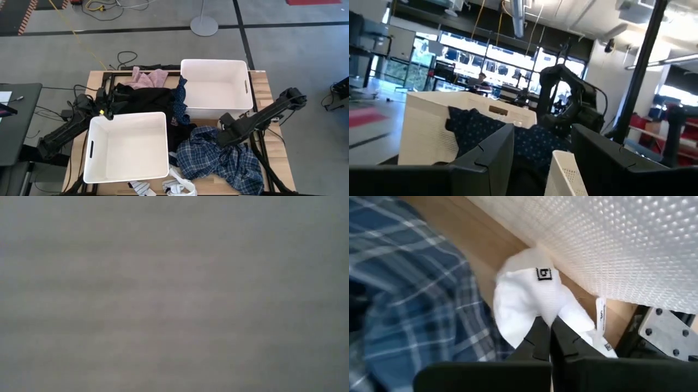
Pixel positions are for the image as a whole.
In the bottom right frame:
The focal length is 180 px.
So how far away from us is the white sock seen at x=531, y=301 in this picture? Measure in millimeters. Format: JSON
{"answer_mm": 112}
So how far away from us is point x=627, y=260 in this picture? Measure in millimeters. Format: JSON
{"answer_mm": 114}
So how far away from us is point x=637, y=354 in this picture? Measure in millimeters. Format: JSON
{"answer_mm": 214}
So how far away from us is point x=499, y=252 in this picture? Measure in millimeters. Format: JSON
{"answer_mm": 203}
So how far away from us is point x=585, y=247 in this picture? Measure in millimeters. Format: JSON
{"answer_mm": 131}
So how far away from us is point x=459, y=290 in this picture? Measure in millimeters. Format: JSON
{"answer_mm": 146}
